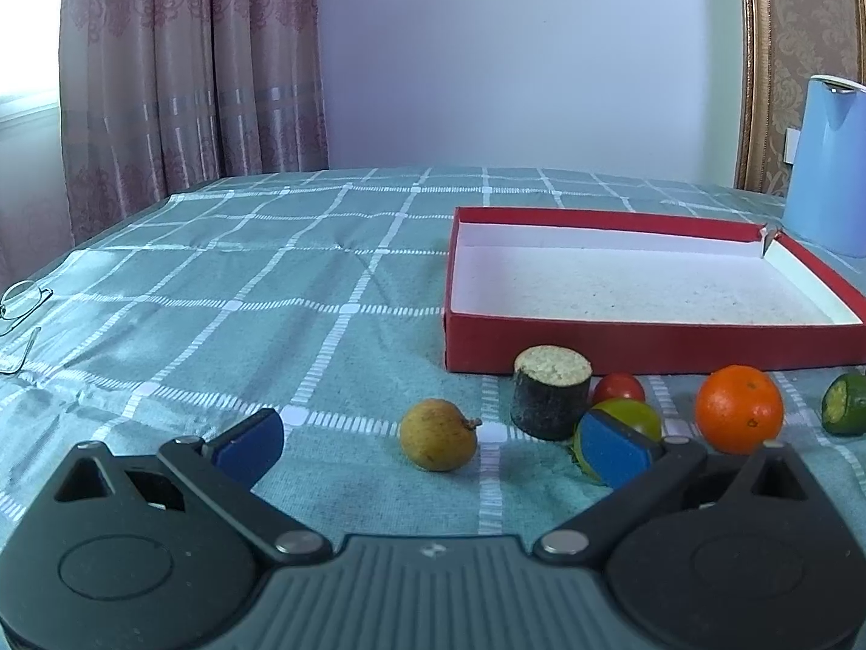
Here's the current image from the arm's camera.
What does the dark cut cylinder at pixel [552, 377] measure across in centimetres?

3.2 cm.

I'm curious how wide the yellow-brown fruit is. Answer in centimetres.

3.0 cm.

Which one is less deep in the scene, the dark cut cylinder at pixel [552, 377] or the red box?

The dark cut cylinder.

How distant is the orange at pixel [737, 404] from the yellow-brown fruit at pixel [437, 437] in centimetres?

12.8 cm.

